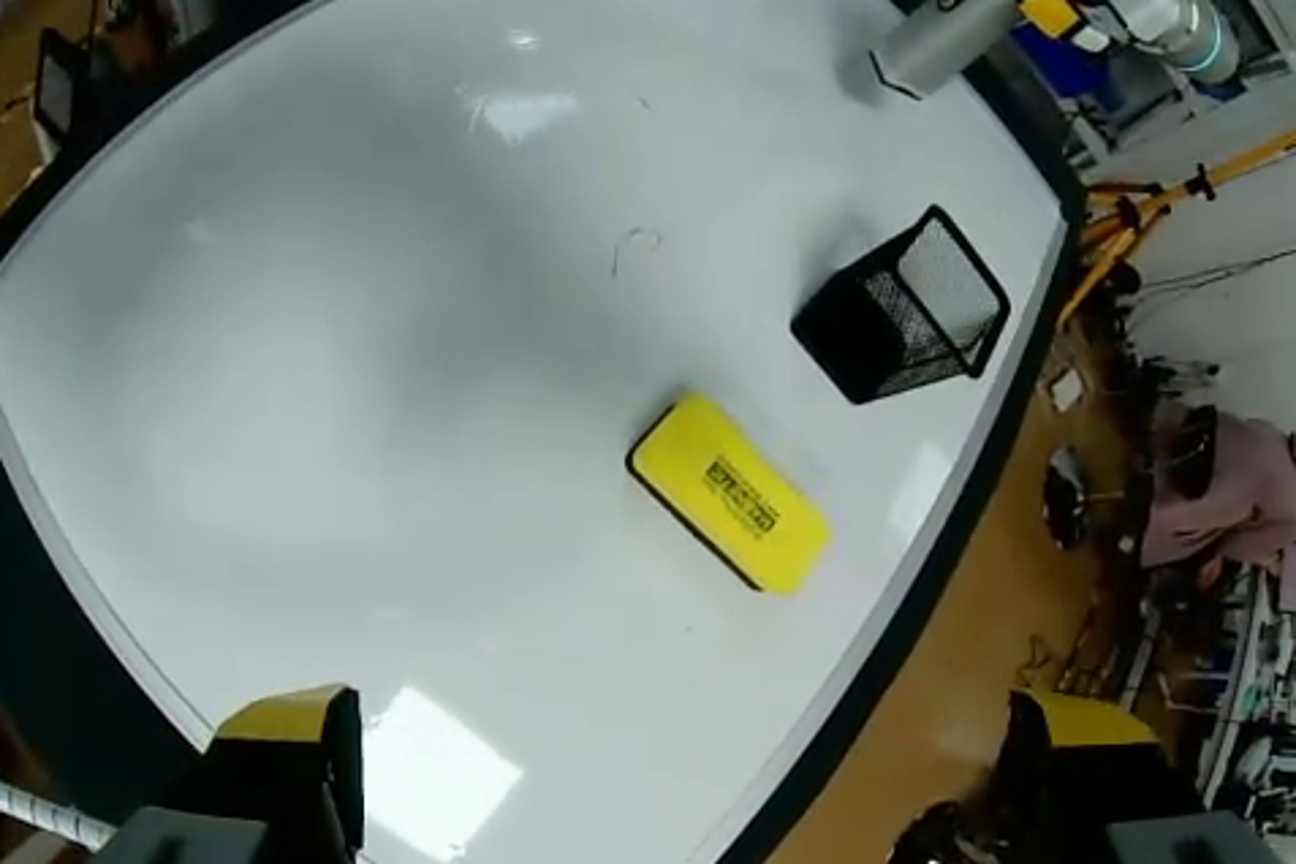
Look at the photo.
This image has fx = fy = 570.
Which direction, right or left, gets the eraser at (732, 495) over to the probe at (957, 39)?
right
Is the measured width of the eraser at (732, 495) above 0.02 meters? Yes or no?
yes
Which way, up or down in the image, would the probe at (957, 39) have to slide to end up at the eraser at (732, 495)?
down
